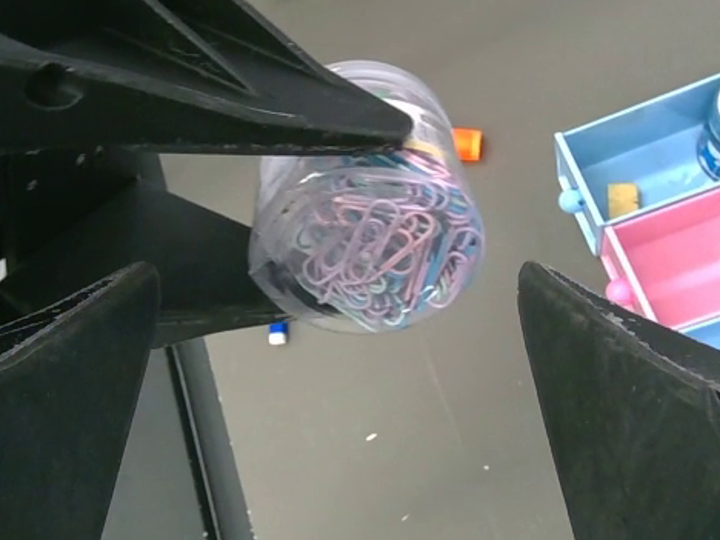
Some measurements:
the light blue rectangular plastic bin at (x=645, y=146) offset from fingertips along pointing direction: 25.3 cm
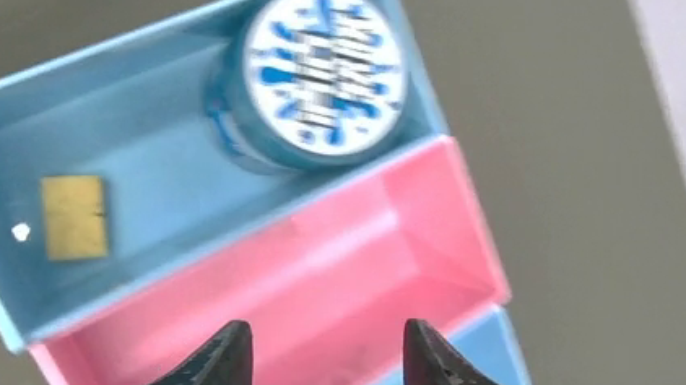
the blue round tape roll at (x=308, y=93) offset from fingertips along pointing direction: 10.1 cm
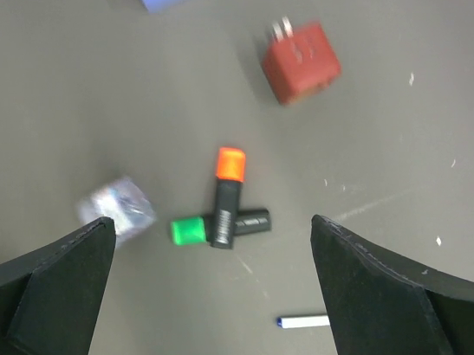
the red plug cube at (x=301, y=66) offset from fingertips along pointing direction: 21.3 cm
